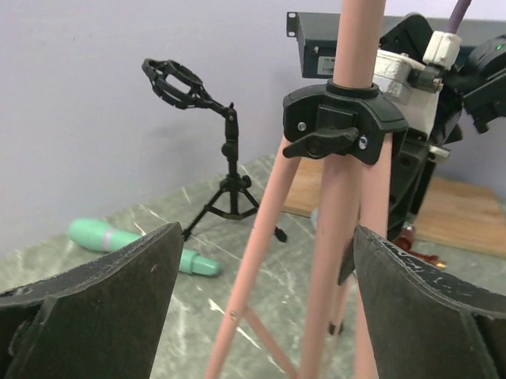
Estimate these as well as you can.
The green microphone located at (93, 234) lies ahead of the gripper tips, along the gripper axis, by eighteen centimetres.
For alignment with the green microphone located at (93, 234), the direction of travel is left.
